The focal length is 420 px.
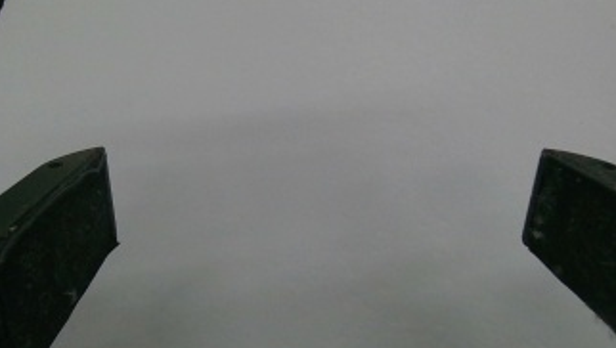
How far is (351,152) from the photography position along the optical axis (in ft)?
0.591

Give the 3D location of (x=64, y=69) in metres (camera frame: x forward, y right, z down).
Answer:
(0.199, -0.124, -0.053)

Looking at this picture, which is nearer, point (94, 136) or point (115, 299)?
point (115, 299)

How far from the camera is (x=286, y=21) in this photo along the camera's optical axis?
0.745ft

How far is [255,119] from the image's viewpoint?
0.187 metres

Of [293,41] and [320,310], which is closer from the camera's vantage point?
[320,310]

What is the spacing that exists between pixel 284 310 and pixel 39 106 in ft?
0.489

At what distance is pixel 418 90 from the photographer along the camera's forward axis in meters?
0.203

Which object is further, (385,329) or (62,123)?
(62,123)

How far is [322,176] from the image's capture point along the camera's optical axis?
0.172 metres

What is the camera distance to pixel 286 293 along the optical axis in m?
0.143

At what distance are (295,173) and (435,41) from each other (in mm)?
114

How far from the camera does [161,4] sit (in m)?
0.230

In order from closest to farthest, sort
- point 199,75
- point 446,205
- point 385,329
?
1. point 385,329
2. point 446,205
3. point 199,75

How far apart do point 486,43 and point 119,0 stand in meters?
0.208

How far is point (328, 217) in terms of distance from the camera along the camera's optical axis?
162 millimetres

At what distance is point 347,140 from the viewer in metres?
0.184

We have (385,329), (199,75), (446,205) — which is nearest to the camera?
(385,329)

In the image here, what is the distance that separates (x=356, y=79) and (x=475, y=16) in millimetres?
89

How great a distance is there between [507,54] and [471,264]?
125mm

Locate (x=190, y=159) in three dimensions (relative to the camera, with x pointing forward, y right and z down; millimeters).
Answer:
(174, -50, -6)

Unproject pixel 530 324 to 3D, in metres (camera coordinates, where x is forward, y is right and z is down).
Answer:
(0.139, 0.070, 0.048)

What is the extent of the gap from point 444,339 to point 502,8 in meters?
0.194
